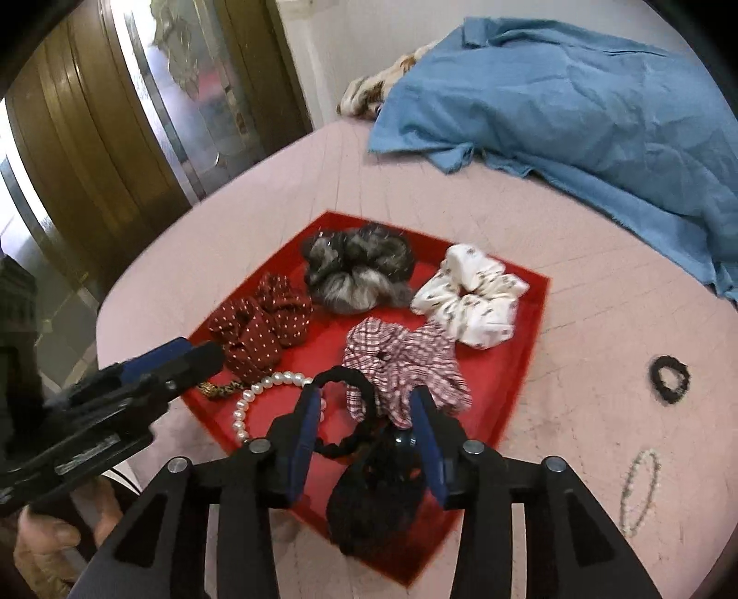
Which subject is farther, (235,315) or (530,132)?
(530,132)

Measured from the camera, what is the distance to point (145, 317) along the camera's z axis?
0.31m

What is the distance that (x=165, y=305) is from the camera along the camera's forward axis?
311 millimetres

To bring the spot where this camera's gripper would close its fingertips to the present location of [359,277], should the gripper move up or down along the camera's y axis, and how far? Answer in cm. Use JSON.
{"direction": "up", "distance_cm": 6.8}

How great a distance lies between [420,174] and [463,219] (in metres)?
0.14

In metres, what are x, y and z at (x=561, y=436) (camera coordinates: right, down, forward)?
(0.138, 0.083, 0.152)

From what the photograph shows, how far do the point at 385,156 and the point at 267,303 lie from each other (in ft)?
1.25

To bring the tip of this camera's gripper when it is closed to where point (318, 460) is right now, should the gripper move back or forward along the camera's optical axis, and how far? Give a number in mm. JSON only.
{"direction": "forward", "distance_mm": 39}

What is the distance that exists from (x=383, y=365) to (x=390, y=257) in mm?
93

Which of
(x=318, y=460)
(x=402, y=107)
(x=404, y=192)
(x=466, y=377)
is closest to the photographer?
(x=318, y=460)

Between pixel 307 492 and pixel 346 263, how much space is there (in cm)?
17.4

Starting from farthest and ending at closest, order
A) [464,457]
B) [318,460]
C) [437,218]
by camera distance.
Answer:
[437,218] > [318,460] > [464,457]

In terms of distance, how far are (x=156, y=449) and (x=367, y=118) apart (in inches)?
30.18

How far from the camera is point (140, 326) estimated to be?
0.984 feet

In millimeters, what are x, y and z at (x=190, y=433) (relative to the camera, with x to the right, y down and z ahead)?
(-146, 97, 191)

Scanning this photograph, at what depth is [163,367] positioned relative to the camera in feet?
0.37

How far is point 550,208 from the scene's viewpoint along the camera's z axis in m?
0.31

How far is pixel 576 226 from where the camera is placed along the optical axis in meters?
0.28

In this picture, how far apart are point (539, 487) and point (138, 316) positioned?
46.6cm

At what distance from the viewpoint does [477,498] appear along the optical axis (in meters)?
0.06

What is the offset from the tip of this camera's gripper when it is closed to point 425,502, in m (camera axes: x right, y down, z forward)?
(0.036, 0.075, 0.014)

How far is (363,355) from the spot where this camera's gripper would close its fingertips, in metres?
0.06

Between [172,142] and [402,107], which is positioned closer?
[402,107]

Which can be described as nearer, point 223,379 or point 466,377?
point 466,377

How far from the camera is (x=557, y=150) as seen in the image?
0.31m

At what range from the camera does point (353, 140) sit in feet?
1.76

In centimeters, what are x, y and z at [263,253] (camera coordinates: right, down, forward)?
(-12.5, -8.0, 32.9)
